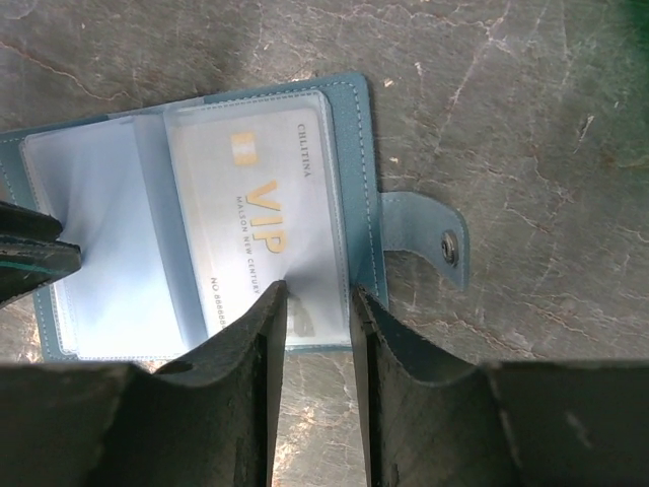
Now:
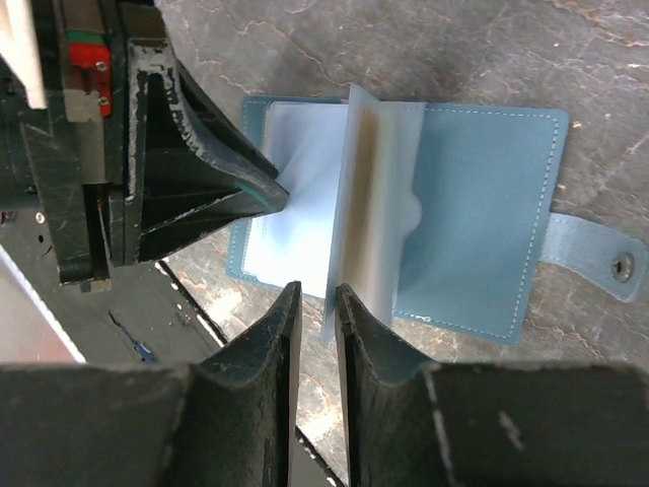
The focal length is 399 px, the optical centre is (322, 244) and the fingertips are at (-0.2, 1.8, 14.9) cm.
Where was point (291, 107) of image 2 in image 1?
[47, 137]
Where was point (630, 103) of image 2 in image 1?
[436, 45]
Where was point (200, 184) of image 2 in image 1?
out of view
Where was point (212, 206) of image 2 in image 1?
out of view
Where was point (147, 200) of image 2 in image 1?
out of view
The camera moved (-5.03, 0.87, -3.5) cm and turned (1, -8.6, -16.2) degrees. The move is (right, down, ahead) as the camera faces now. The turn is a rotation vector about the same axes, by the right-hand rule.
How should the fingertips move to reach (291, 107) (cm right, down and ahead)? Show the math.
In image 1: (47, 137)
Lens distortion: small
With the camera's turn undone = (47, 137) rotated by (-1, 8.6, 16.2) degrees = (163, 94)
Parallax in x = 163 - 291 = -128 px
Pixels from centre = 163 - 322 = -159 px
Depth = (focal length · move right - pixels from centre · move ahead) / parallax = (399 · (-5.03) - (-159) · (-3.5)) / (-128) = (-2006.97 - 556.5) / (-128) = -2563.47 / (-128) = 20.0 cm
Right of the camera = (x - centre x) · depth / focal length = (291 - 322) · 20.0 / 399 = -1.6 cm
Down from the camera = (y - centre y) · depth / focal length = (107 - 244) · 20.0 / 399 = -6.9 cm
Offset = (right, down, depth) - fingertips = (-1.6, -6.9, 20.0) - (-0.2, 1.8, 14.9) = (-1.4, -8.7, 5.1) cm
Between the fingers? no
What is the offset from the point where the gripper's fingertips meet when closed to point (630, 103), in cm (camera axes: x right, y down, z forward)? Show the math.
In image 1: (436, 45)
Lens distortion: small
With the camera's turn undone = (436, 45) rotated by (-1, 8.6, 16.2) degrees = (557, 91)
Parallax in x = 557 - 630 = -73 px
Pixels from centre = 557 - 322 = 235 px
Depth = (focal length · move right - pixels from centre · move ahead) / parallax = (399 · (-5.03) - 235 · (-3.5)) / (-73) = (-2006.97 - (-822.5)) / (-73) = -1184.47 / (-73) = 16.2 cm
Right of the camera = (x - centre x) · depth / focal length = (630 - 322) · 16.2 / 399 = 12.5 cm
Down from the camera = (y - centre y) · depth / focal length = (103 - 244) · 16.2 / 399 = -5.7 cm
Offset = (right, down, depth) - fingertips = (12.5, -5.7, 16.2) - (-0.2, 1.8, 14.9) = (12.7, -7.5, 1.3) cm
Between the fingers? no
